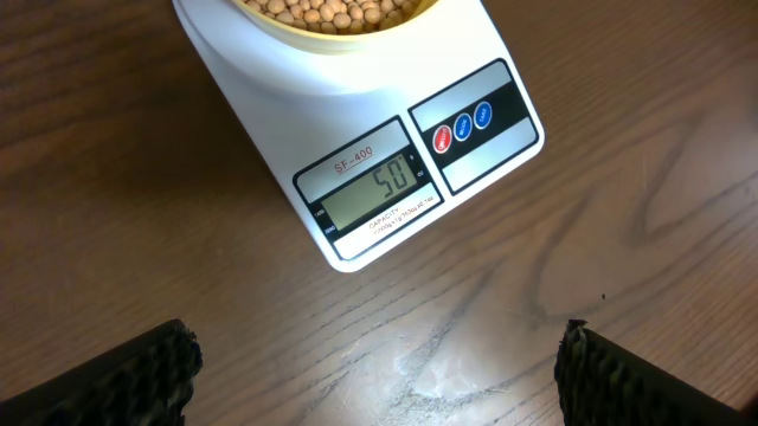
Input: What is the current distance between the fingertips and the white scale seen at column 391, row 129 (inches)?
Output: About 5.5 inches.
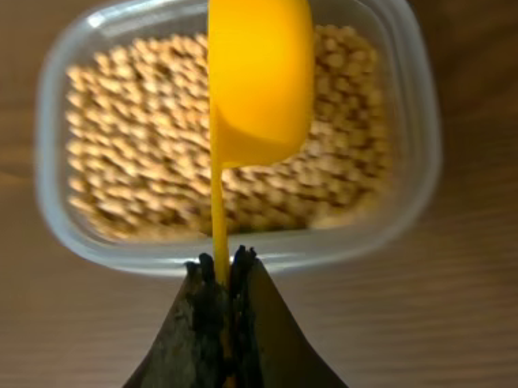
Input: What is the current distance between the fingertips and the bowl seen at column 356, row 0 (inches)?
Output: About 5.4 inches.
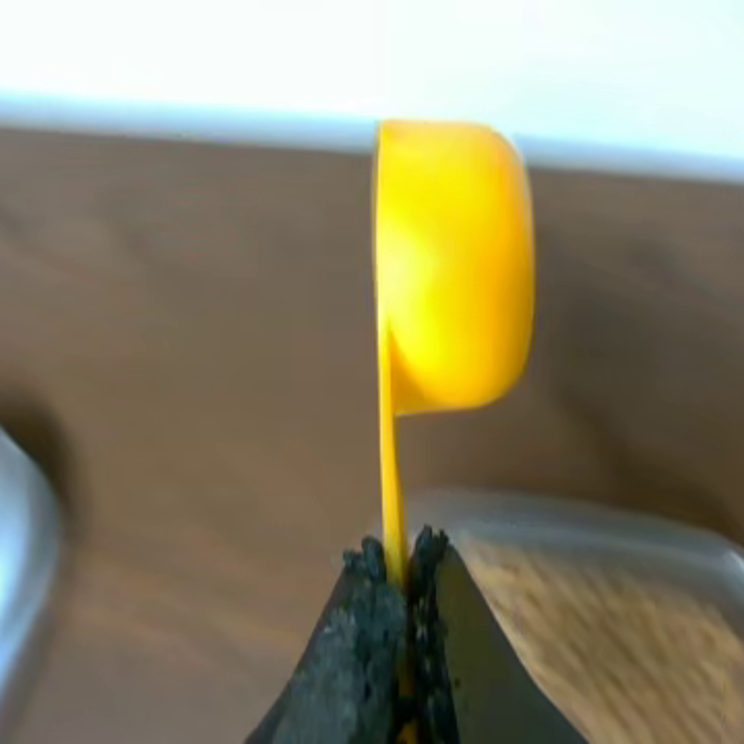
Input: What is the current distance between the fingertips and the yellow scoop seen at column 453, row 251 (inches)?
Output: About 2.3 inches.
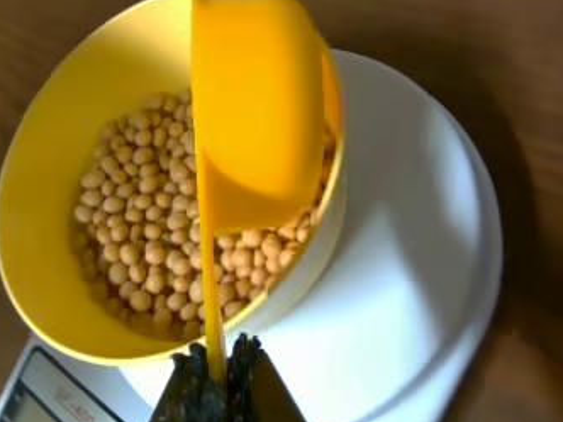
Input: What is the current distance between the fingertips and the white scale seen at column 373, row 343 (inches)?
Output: About 3.1 inches.
